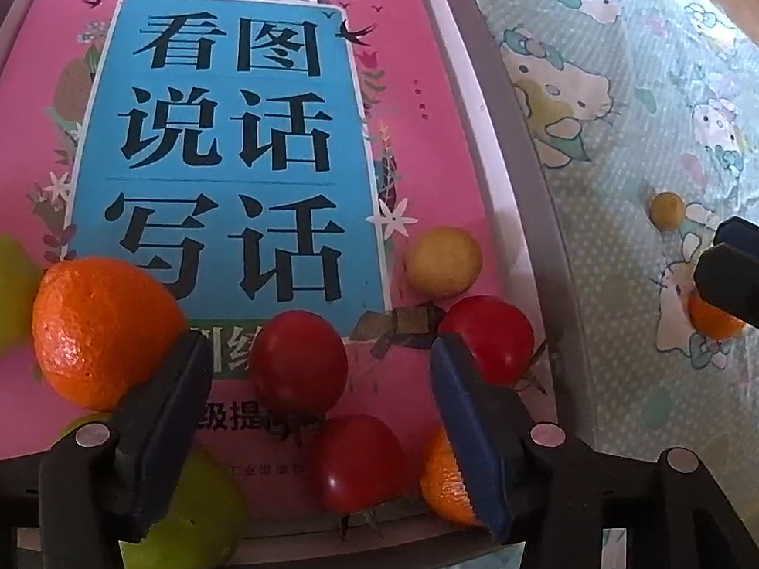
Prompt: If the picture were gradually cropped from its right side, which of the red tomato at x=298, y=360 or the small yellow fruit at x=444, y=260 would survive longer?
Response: The red tomato.

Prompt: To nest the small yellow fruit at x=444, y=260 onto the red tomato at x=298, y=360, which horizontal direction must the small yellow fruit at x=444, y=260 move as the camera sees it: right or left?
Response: Left.

